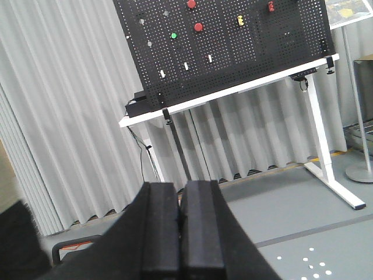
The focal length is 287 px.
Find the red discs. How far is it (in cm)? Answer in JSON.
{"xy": [198, 27], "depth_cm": 139.8}
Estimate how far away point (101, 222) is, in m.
2.294
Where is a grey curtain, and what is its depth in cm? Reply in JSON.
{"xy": [70, 117], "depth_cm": 220.9}
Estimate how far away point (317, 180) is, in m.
1.958
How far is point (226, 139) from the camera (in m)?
2.232
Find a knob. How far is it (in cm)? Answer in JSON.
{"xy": [141, 21], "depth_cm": 139.2}
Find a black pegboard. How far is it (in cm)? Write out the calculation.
Location: (262, 41)
Edges: (132, 57), (330, 30)
Apparent span = √((330 − 132)² + (57 − 30)²) = 200 px
Actual span ≈ 97.9 cm
Depth = focal length × actual span / apparent span = 287 × 97.9 / 200 = 140.5 cm
